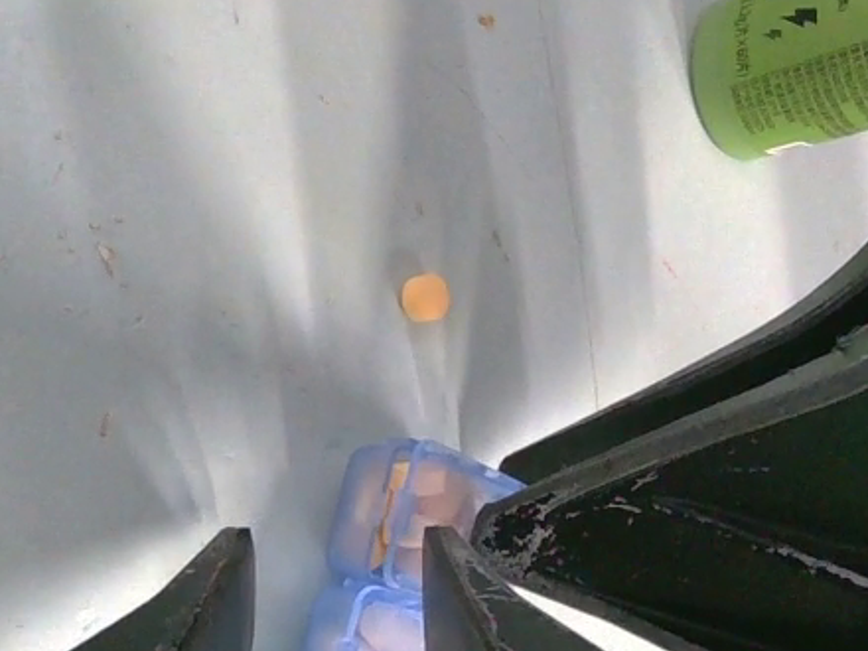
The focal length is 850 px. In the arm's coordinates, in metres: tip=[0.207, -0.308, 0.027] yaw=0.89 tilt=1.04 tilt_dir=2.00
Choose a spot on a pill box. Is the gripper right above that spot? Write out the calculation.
Pill box: at (411, 488)
Where the gripper would land: (267, 543)
Gap right in the image ≈ 0.019 m
Gap up in the image ≈ 0.010 m
Image right, in the arm's axes = (cos(yaw), sin(yaw)) = (cos(0.89), sin(0.89)) = (0.629, 0.777)
Image up, in the arm's axes = (-sin(yaw), cos(yaw)) = (-0.777, 0.629)
Move = gap right × image right + gap up × image up = 0.019 × (0.629, 0.777) + 0.010 × (-0.777, 0.629) = (0.004, 0.021) m
Target = tip + move = (0.207, -0.308) + (0.004, 0.021) = (0.211, -0.287) m
Length of the move = √(0.004² + 0.021²) = 0.021 m
Lined up (within 0.02 m)? 0.021 ≥ 0.02, so no
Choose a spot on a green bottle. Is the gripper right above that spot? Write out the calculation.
Green bottle: at (835, 50)
Where the gripper would land: (267, 543)
Gap right in the image ≈ 0.147 m
Gap up in the image ≈ 0.124 m
Image right, in the arm's axes = (cos(yaw), sin(yaw)) = (cos(0.89), sin(0.89)) = (0.629, 0.777)
Image up, in the arm's axes = (-sin(yaw), cos(yaw)) = (-0.777, 0.629)
Move = gap right × image right + gap up × image up = 0.147 × (0.629, 0.777) + 0.124 × (-0.777, 0.629) = (-0.004, 0.192) m
Target = tip + move = (0.207, -0.308) + (-0.004, 0.192) = (0.203, -0.116) m
Length of the move = √((-0.004)² + 0.192²) = 0.192 m
Lined up (within 0.02 m)? 0.192 ≥ 0.02, so no
